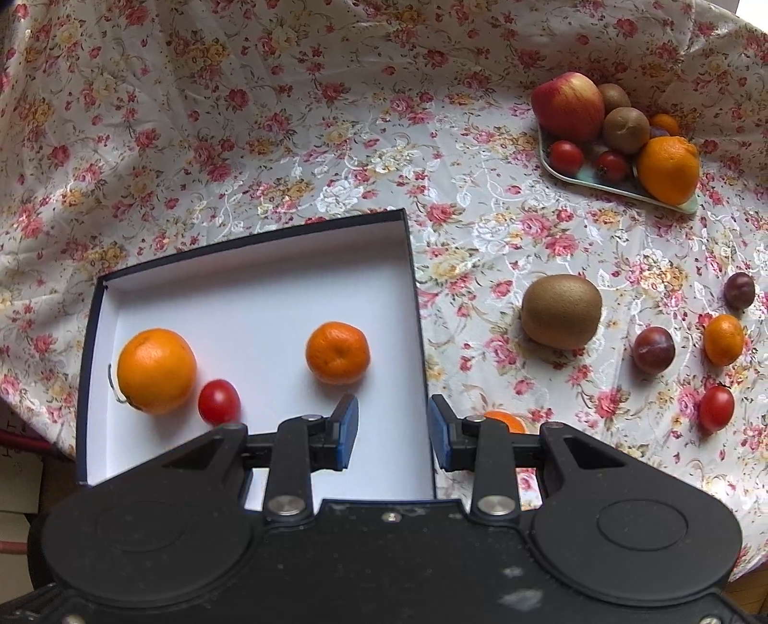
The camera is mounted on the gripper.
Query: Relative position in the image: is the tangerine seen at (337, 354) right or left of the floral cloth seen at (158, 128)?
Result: right
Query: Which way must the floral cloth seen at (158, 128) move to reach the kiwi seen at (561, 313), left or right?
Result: right
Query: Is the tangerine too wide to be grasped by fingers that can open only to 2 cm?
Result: Yes
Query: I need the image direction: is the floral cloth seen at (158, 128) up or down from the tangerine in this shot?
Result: up
